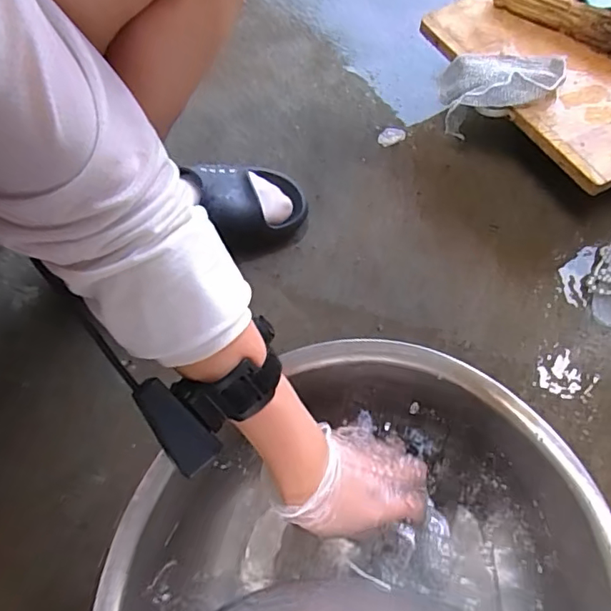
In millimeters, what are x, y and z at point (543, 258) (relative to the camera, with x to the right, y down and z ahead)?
(301, -60, 632)

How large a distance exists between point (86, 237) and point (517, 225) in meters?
0.528

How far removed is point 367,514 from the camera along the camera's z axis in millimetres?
441

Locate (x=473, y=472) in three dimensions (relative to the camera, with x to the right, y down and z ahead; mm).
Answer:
(155, 149, 487)

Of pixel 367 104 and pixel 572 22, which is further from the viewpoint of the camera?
pixel 367 104

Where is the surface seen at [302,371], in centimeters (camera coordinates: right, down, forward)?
(-0.1, 5.8, 49.0)

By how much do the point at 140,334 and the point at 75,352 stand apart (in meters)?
0.294

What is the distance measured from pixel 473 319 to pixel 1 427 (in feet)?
1.704

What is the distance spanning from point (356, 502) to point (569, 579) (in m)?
0.192

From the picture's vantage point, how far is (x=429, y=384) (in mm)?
478

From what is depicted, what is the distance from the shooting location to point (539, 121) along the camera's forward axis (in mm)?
558

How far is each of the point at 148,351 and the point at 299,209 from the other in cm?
32.3

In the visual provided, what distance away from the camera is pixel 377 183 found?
670 millimetres

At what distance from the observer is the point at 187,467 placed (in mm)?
386

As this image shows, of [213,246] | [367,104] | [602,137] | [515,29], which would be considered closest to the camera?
[213,246]

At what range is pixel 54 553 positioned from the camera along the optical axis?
53.6cm

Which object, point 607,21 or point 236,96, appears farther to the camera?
point 236,96

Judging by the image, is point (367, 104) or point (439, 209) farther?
point (367, 104)

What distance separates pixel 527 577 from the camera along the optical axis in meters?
0.458

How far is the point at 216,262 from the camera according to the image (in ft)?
1.172

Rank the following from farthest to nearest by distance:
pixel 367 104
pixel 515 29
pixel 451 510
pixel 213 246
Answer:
pixel 367 104, pixel 515 29, pixel 451 510, pixel 213 246

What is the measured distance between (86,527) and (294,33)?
0.709m

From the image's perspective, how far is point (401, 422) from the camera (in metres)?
0.496
